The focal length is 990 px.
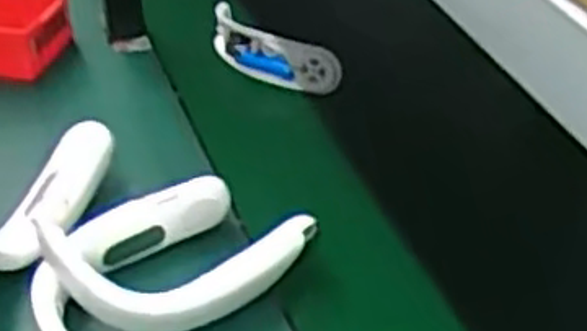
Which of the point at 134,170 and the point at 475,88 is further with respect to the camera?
the point at 134,170

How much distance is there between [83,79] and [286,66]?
0.242 meters

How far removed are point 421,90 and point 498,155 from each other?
0.120 m

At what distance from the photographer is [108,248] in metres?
0.850

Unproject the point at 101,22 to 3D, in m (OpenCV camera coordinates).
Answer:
(-0.231, -0.173, 1.210)

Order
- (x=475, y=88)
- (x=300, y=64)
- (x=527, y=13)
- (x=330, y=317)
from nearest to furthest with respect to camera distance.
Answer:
(x=527, y=13), (x=330, y=317), (x=475, y=88), (x=300, y=64)

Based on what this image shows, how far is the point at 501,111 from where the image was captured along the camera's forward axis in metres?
1.027

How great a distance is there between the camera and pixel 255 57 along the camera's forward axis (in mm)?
1135

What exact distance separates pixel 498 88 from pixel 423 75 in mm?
82

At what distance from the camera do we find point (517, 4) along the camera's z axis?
2.474 ft

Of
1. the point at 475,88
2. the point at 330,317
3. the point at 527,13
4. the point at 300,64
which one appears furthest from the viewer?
the point at 300,64

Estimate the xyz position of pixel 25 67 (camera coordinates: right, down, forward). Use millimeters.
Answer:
(-302, -110, 1135)

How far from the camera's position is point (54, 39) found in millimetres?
1144

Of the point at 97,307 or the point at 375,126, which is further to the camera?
the point at 375,126

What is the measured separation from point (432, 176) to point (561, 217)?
6.53 inches

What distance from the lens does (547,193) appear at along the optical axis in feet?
3.714

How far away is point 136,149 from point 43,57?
149 millimetres

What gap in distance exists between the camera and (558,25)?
775 mm

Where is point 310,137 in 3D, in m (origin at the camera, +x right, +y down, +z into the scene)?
(0.021, -0.033, 1.201)

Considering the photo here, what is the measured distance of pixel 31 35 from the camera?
1086 mm

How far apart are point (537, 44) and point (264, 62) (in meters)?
0.394

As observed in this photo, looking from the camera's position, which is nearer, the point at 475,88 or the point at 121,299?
the point at 121,299

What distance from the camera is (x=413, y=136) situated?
108.5cm
